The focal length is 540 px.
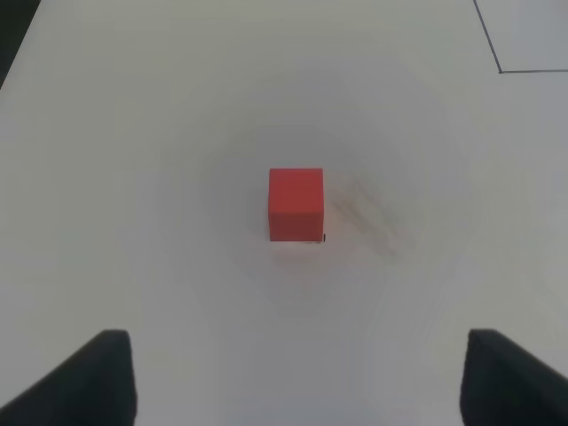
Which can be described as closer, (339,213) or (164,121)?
(339,213)

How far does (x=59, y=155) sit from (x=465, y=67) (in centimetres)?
37.0

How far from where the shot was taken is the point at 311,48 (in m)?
0.527

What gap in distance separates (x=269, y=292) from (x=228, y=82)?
0.222m

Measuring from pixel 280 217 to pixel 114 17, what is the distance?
1.089 ft

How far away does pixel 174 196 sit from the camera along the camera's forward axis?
429 millimetres

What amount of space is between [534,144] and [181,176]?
29.0cm

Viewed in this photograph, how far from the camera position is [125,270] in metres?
0.392

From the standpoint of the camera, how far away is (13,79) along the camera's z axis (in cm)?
51.9

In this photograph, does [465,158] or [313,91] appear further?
[313,91]

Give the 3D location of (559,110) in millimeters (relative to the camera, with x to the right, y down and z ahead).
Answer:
(236, -85, 466)

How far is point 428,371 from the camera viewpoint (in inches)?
13.40

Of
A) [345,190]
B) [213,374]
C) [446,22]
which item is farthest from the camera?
[446,22]

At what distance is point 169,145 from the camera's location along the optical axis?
461mm

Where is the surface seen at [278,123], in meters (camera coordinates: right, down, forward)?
(-0.004, -0.076, 0.471)

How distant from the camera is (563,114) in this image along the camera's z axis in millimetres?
463

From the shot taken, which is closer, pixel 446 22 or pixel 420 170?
pixel 420 170

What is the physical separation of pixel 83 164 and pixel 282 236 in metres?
0.185

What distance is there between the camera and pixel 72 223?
1.374 feet

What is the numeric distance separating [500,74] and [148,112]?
320mm

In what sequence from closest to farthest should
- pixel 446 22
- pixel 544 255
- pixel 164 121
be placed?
1. pixel 544 255
2. pixel 164 121
3. pixel 446 22

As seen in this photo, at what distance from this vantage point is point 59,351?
35.9 centimetres

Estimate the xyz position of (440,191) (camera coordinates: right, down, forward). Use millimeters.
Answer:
(123, -15, 422)
